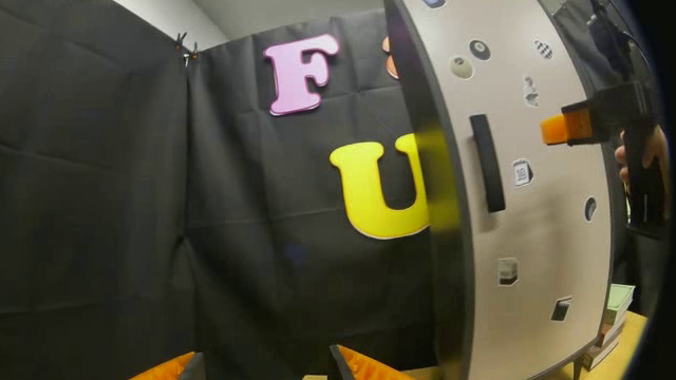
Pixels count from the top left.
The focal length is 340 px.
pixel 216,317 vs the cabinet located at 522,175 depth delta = 0.486 m
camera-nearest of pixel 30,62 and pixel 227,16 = pixel 30,62
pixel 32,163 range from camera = 0.562 m
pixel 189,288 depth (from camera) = 0.982 m
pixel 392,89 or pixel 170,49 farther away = pixel 170,49
